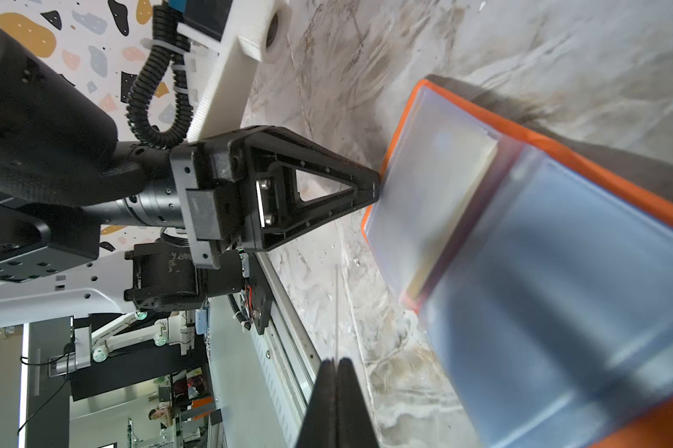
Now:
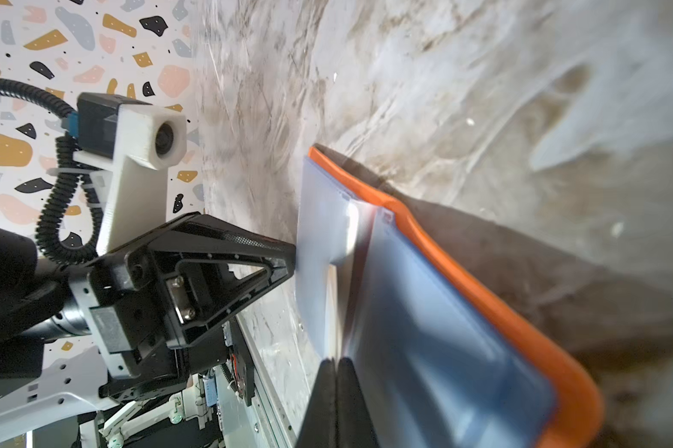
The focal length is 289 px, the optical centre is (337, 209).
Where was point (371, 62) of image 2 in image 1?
out of view
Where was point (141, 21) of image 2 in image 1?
out of view
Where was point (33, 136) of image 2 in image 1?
[58, 27]
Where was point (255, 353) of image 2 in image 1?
[277, 286]
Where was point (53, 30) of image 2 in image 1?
out of view
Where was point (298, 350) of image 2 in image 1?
[347, 284]
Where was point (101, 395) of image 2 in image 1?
[126, 297]
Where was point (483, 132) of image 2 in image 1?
out of view
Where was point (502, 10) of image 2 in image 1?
out of view
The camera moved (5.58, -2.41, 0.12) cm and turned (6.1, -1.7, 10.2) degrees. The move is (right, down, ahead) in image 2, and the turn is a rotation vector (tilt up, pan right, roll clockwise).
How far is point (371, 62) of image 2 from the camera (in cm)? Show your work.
Same point in image 1: out of view, so can't triangulate
Depth by eye ≈ 11.4 cm
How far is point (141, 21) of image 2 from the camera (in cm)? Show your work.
Same point in image 1: out of view, so can't triangulate
Depth by eye ≈ 53.4 cm
